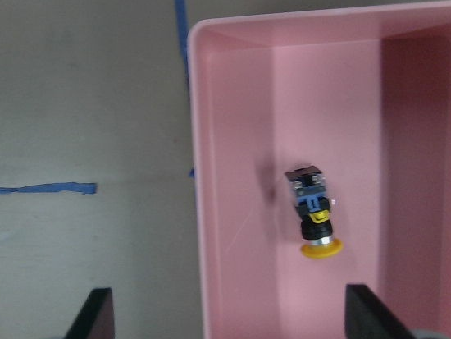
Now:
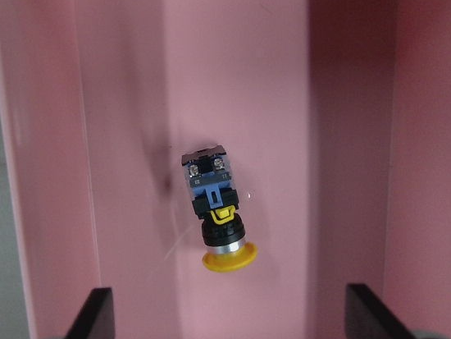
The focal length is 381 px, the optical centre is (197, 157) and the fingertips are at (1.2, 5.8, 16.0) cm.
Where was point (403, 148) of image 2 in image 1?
out of view
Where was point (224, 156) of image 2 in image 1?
[320, 174]
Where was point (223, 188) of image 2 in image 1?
[319, 197]
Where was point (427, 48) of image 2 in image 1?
out of view
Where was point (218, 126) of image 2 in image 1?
[311, 152]
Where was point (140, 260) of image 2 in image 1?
[250, 251]
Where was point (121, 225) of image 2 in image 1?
[236, 224]
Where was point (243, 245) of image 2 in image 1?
[333, 240]
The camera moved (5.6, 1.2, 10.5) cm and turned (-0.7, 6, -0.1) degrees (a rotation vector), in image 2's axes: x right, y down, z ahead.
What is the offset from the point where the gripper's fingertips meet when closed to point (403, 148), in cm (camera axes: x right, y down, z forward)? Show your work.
In image 1: out of view, so can't triangulate
Depth ≈ 27.0 cm
Right of the camera = (x - centre x) * depth / focal length = (403 - 197) * 27.0 / 381 = 14.6 cm
Down from the camera = (y - centre y) * depth / focal length = (148 - 157) * 27.0 / 381 = -0.6 cm
From the fingertips = (right, down, depth) - fingertips = (14.6, -0.6, 27.0) - (1.2, 5.8, 16.0) = (13.4, -6.4, 11.0) cm
Between the fingers? no
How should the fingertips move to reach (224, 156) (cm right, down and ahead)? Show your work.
In image 1: (320, 174)
Lens distortion: small
Corrected for the turn = (320, 174) rotated by (0.7, -6, 0.1) degrees = (277, 169)
Disparity in x = 277 - 224 = 53 px
Pixels from centre = 277 - 197 = 80 px
Depth = (focal length * move right - pixels from centre * move ahead) / disparity = (381 * 5.6 - 80 * 10.5) / 53 = (2133.6 - 840) / 53 = 1293.6 / 53 = 24.4 cm
Right of the camera = (x - centre x) * depth / focal length = (224 - 197) * 24.4 / 381 = 1.7 cm
Down from the camera = (y - centre y) * depth / focal length = (156 - 157) * 24.4 / 381 = -0.1 cm
From the fingertips = (right, down, depth) - fingertips = (1.7, -0.1, 24.4) - (1.2, 5.8, 16.0) = (0.5, -5.9, 8.4) cm
Between the fingers? no
